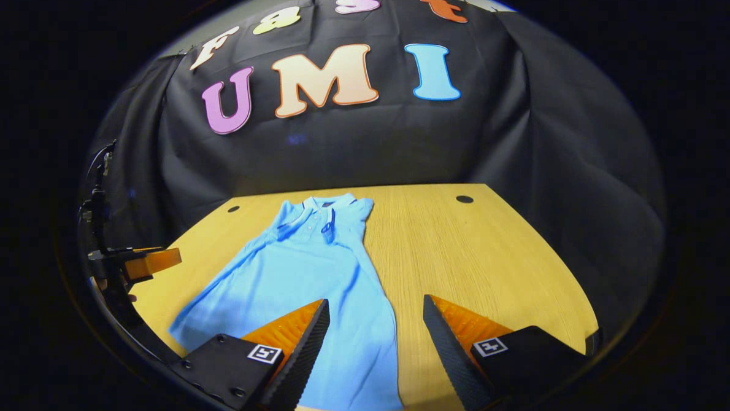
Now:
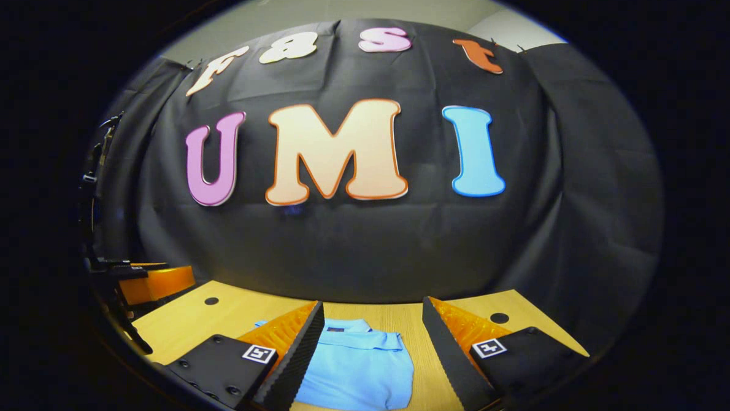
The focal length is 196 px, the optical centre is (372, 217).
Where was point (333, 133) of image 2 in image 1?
[320, 68]
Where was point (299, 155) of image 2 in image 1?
[297, 84]
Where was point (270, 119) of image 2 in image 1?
[273, 67]
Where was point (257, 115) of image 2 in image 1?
[261, 67]
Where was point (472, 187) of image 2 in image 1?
[430, 94]
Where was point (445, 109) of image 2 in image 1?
[407, 46]
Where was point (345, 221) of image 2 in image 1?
[335, 121]
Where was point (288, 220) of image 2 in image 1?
[292, 128]
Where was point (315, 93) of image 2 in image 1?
[304, 46]
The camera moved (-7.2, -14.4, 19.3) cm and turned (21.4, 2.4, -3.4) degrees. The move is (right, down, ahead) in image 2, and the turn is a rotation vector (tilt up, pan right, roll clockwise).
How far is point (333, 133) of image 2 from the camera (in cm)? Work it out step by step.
Match in image 1: (320, 68)
Lens distortion: too large to triangulate
Estimated depth ~ 43.5 cm
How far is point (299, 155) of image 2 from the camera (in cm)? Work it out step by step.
Match in image 1: (297, 84)
Lens distortion: too large to triangulate
Estimated depth ~ 43.1 cm
